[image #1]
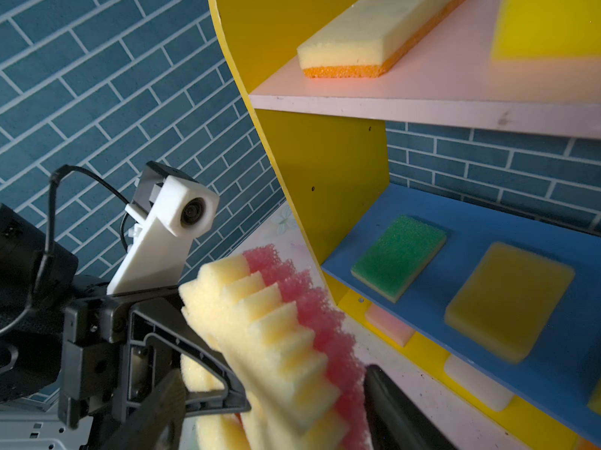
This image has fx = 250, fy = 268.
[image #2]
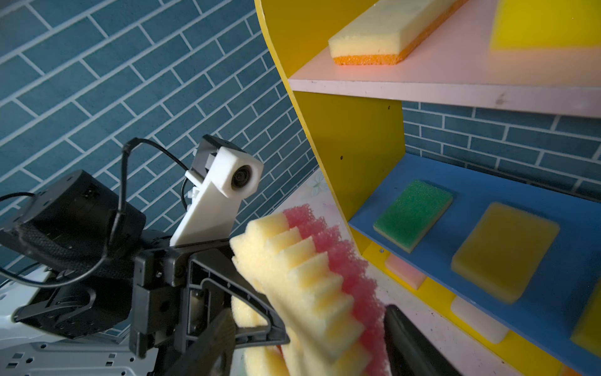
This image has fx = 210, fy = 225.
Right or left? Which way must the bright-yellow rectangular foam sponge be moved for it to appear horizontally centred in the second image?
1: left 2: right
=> 1: left
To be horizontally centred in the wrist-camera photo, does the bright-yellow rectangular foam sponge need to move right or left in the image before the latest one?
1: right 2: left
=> 2: left
